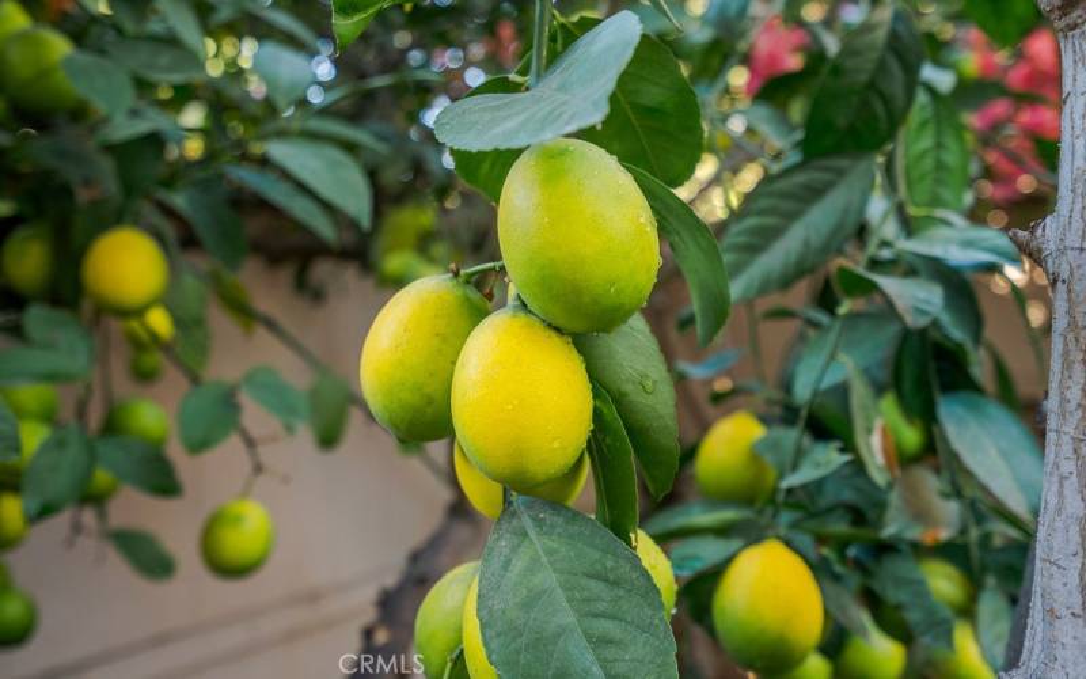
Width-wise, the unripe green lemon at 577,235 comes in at 5.0 centimeters.
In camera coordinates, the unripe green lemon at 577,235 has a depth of 48.5 centimeters.
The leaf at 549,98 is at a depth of 46.6 centimeters.
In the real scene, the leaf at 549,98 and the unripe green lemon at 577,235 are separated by 4.6 centimeters, point to point.
